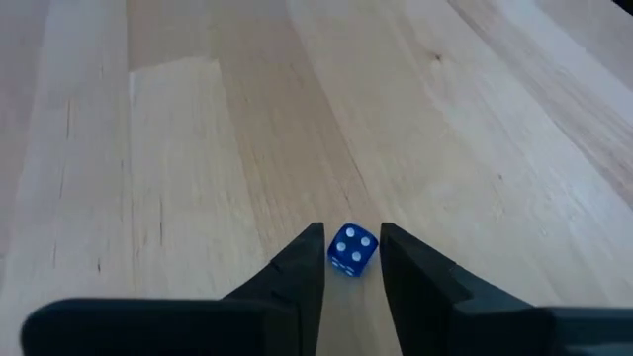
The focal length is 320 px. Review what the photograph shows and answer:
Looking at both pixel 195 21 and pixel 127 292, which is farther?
pixel 195 21

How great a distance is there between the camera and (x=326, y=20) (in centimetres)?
19.6

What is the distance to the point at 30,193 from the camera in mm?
136

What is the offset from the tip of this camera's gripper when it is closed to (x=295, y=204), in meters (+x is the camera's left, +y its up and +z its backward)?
(0.020, 0.009, -0.025)

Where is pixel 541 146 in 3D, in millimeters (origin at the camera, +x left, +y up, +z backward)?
(-106, 16, -151)

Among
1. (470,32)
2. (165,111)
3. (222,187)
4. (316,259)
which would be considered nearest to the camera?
(316,259)

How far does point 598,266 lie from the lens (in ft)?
0.401

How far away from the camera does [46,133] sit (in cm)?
15.2

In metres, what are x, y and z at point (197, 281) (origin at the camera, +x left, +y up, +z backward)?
(0.045, -0.037, -0.118)

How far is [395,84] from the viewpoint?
170 millimetres

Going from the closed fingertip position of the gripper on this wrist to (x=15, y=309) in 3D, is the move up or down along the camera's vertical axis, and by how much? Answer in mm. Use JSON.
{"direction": "down", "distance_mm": 26}

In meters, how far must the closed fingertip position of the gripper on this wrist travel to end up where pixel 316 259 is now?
0.034

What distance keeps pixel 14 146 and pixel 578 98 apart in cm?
28.0

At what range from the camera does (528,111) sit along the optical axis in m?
0.161

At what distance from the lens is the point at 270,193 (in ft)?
0.449

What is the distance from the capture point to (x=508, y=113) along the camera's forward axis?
0.161m

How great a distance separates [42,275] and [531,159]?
209mm

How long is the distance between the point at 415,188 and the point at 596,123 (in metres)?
0.104

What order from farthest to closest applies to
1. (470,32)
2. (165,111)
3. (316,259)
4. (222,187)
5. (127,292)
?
(470,32) → (165,111) → (222,187) → (127,292) → (316,259)

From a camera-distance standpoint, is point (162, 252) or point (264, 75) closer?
point (162, 252)

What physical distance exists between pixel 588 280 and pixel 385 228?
0.086 m

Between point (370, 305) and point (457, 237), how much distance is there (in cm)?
4.5

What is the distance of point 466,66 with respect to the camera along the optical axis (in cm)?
17.7

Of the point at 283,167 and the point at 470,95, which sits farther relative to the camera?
the point at 470,95

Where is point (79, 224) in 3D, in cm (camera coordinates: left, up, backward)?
(9.8, -1.8, -12.9)

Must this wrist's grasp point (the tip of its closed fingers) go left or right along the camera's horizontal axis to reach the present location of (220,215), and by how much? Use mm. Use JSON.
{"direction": "left", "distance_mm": 51}
